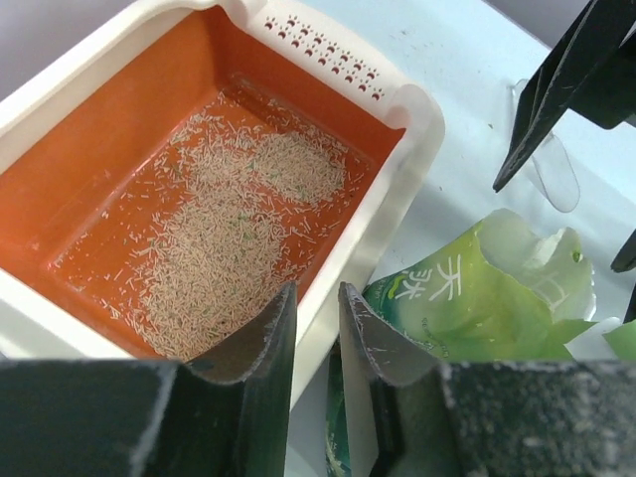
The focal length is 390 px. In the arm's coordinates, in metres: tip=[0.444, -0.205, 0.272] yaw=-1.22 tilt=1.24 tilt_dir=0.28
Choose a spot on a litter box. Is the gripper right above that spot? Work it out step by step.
Litter box: at (86, 129)
Where the gripper would land: (268, 347)
Error right in the image: about -0.167 m
Error up in the image: about 0.167 m
Image right, in the arm's axes = (cos(yaw), sin(yaw)) = (cos(-1.22), sin(-1.22)) = (0.344, -0.939)
Image up, in the arm's axes = (-sin(yaw), cos(yaw)) = (0.939, 0.344)
Move = error right * image right + error up * image up = -0.167 * (0.344, -0.939) + 0.167 * (0.939, 0.344) = (0.099, 0.214) m
Target = tip + move = (0.444, -0.205) + (0.099, 0.214) = (0.543, 0.009) m
Length of the move = sqrt(0.099^2 + 0.214^2) = 0.236 m
Lined up (within 0.02 m)? 0.236 >= 0.02, so no
